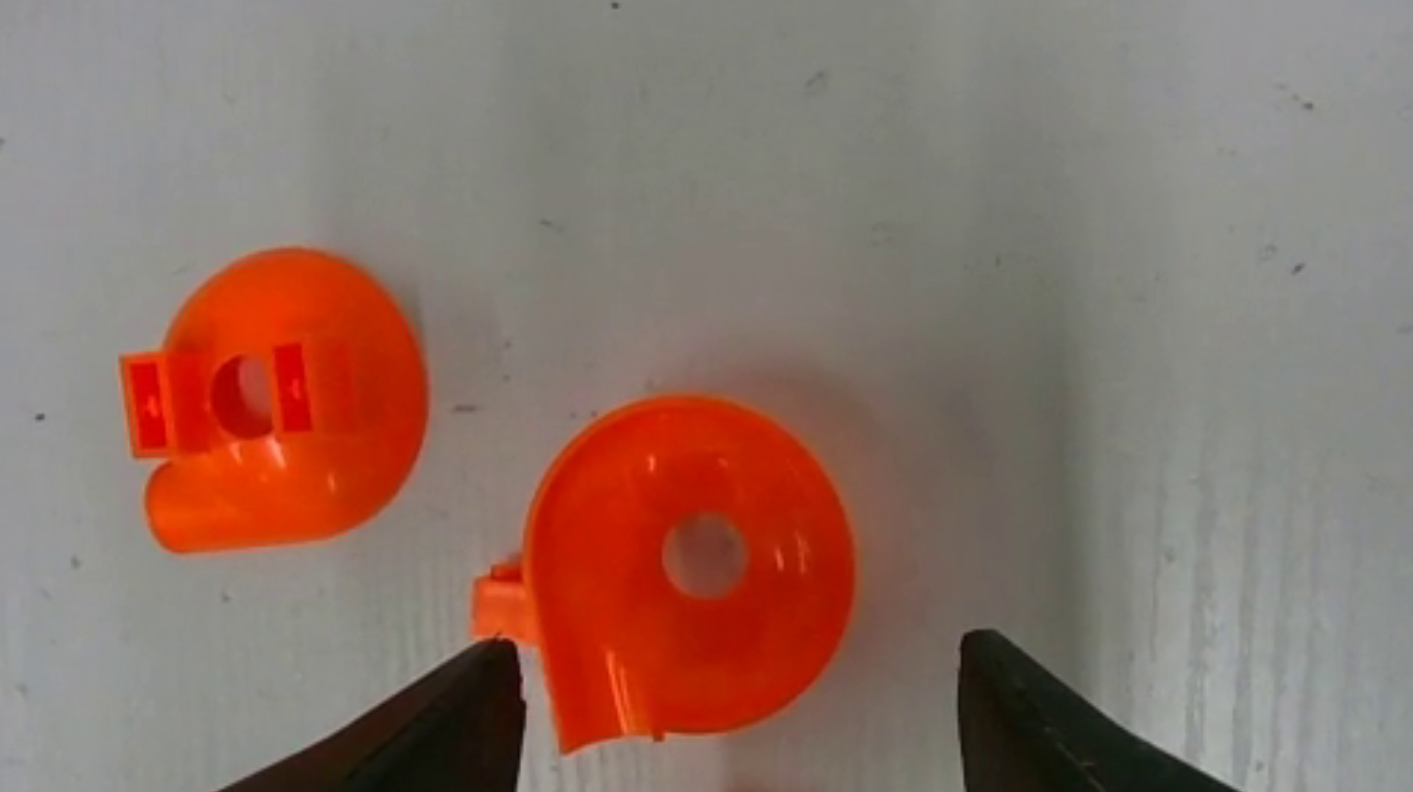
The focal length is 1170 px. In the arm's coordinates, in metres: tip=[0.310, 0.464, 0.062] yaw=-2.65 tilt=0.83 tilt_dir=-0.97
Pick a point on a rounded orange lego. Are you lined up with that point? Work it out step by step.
Rounded orange lego: at (279, 403)
Spot straight below the gripper: (757, 644)
Gap right in the image ≈ -0.070 m
Gap up in the image ≈ 0.035 m
Image right, in the arm's axes = (cos(yaw), sin(yaw)) = (cos(-2.65), sin(-2.65)) = (-0.882, -0.472)
Image up, in the arm's axes = (-sin(yaw), cos(yaw)) = (0.472, -0.882)
Move = gap right × image right + gap up × image up = -0.070 × (-0.882, -0.472) + 0.035 × (0.472, -0.882) = (0.078, 0.002) m
New position = tip + move = (0.310, 0.464) + (0.078, 0.002) = (0.388, 0.466) m
Distance to move = √(0.078² + 0.002²) = 0.078 m
Lined up (within 0.02 m)? 0.078 ≥ 0.02, so no
